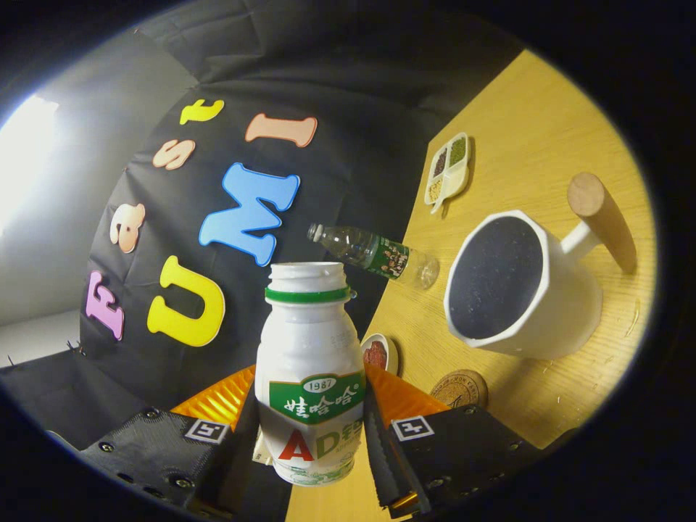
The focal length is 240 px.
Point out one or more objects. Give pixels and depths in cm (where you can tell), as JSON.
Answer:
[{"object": "white drink bottle", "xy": [309, 377], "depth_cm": 8.7}, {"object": "clear plastic water bottle", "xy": [376, 252]}, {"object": "round brown coaster", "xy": [460, 388], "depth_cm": 16.8}, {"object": "small white dish", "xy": [380, 354], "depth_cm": 33.2}, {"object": "white cup", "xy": [518, 286], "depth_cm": 8.7}, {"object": "wooden table", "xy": [539, 130]}]

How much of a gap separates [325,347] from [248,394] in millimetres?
49

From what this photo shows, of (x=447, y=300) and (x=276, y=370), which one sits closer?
(x=276, y=370)

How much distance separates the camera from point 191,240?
0.720m

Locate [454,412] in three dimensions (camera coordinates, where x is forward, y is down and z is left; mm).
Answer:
(67, 66, -45)

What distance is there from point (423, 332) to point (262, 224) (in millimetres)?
652

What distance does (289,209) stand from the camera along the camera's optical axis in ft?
2.548

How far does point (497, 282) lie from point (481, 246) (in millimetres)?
29

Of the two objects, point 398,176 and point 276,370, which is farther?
point 398,176

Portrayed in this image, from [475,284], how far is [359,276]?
0.612 m

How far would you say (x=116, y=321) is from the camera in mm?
603

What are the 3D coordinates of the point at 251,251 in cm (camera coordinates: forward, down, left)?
(73.5, -3.9, 31.6)

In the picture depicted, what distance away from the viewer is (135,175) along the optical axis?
2.458 ft

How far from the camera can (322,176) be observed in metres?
0.809

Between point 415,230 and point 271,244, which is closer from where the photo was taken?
point 415,230

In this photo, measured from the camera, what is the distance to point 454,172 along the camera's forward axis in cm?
39.4

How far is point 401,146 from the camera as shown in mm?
853

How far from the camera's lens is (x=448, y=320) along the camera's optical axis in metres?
0.114
